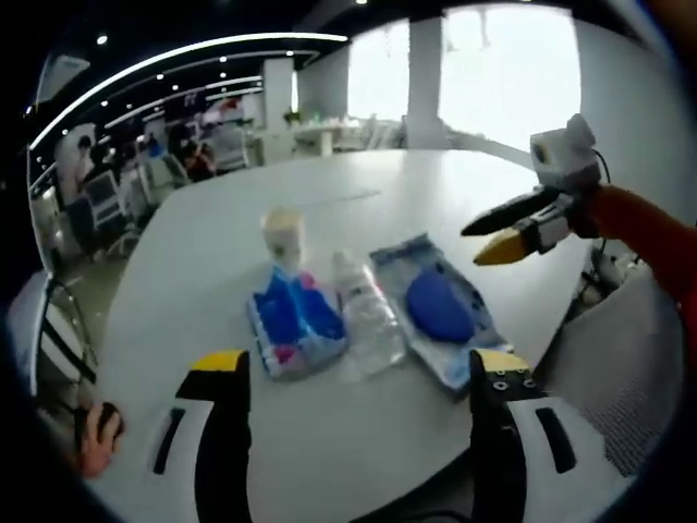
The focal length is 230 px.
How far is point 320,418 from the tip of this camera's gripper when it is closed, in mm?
124

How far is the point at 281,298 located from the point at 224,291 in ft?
0.40

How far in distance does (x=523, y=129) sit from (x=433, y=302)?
247.8 centimetres

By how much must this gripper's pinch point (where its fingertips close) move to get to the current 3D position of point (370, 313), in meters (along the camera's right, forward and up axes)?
(0.016, 0.115, -0.009)

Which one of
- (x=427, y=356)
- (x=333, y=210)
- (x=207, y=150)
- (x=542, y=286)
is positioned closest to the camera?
(x=427, y=356)

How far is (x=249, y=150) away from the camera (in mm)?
2715

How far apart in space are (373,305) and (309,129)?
11.649 feet

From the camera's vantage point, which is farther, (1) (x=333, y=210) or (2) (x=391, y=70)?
(2) (x=391, y=70)

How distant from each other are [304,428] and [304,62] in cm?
675.7

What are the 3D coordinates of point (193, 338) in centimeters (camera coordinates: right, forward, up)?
(-22.2, 23.9, -11.0)

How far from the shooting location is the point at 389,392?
20.6 cm

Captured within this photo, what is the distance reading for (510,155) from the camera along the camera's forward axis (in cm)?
184.7

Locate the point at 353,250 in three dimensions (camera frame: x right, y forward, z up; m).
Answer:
(-0.008, 0.414, 0.012)

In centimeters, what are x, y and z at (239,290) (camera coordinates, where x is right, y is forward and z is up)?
(-18.3, 32.0, -5.2)

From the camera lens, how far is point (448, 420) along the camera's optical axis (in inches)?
6.89

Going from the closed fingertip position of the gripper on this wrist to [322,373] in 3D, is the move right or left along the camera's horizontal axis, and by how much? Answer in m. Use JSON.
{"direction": "left", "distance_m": 0.035}

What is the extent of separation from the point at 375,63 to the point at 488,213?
4280 mm

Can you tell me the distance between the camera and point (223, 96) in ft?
11.71

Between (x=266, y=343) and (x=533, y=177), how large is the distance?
1.78 metres

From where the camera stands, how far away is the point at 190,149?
1.65m

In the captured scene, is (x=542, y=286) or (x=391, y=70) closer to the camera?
(x=542, y=286)

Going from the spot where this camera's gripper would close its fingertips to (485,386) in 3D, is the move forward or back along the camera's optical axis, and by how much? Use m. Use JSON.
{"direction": "back", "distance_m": 0.051}

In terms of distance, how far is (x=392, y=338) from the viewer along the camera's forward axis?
0.23 meters

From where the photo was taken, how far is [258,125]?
4.41 meters

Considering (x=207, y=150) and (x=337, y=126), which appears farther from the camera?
(x=337, y=126)

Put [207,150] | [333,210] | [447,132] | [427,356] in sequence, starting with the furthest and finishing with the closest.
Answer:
[207,150], [447,132], [333,210], [427,356]

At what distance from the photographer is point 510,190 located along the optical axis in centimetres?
82.4
